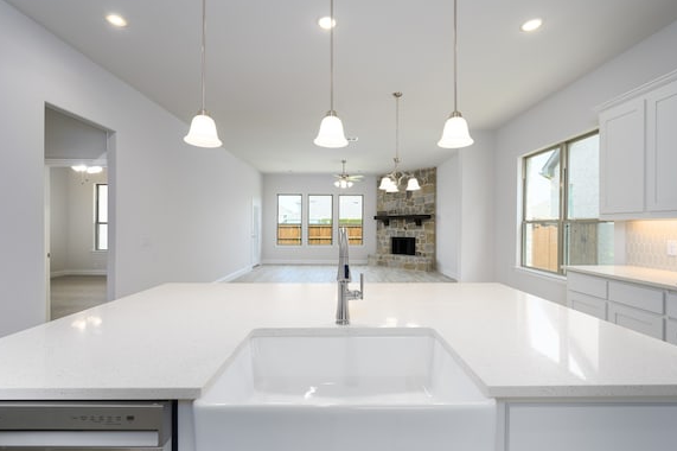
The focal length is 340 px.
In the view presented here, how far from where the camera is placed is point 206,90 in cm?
425

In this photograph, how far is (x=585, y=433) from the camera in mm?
770

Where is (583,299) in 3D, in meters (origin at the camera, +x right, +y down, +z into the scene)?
(2.13, 0.64, 2.90)

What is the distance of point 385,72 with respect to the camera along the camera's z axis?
3.65 m

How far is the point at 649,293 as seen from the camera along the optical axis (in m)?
2.24

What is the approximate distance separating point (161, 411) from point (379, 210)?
10228mm

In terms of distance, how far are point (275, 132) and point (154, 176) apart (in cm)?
216

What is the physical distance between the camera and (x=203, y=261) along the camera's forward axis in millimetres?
6266

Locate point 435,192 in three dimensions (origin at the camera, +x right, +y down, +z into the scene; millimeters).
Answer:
(2601, -869, 9103)

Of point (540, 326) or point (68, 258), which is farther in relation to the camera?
point (68, 258)

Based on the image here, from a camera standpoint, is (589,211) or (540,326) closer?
(540,326)

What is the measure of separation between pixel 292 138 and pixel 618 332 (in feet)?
19.4

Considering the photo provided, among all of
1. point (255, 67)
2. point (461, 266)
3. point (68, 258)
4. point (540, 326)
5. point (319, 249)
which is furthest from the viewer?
point (319, 249)

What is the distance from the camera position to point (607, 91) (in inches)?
134

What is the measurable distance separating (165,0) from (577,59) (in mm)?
3716

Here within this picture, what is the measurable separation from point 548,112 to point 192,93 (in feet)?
14.8

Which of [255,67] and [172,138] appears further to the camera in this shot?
[172,138]

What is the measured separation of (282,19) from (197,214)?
161 inches

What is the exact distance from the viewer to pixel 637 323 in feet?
7.65

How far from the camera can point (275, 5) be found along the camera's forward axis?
2.60 metres

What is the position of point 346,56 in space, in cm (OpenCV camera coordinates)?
(8, -162, 331)

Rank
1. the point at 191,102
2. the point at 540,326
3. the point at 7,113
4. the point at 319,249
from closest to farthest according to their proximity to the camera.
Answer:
the point at 540,326
the point at 7,113
the point at 191,102
the point at 319,249

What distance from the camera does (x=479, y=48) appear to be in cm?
313
